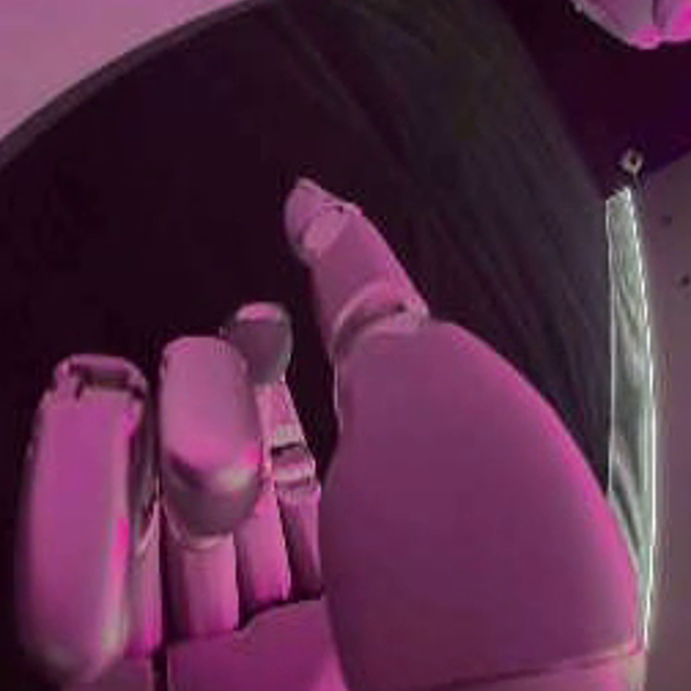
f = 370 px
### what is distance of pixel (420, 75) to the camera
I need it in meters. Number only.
1.13

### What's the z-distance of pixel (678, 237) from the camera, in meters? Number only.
1.74

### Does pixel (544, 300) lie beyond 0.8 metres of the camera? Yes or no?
yes

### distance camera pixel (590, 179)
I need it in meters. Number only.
2.27

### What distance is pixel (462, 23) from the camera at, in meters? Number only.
1.48

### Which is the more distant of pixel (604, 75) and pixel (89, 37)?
pixel (604, 75)

